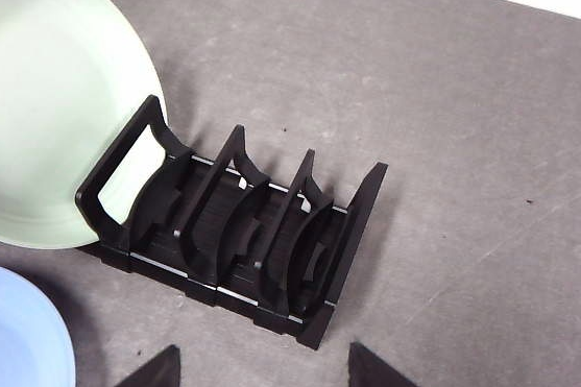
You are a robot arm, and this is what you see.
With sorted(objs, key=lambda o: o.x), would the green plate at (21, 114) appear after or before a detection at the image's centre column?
before
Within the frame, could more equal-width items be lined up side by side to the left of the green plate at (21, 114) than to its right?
no
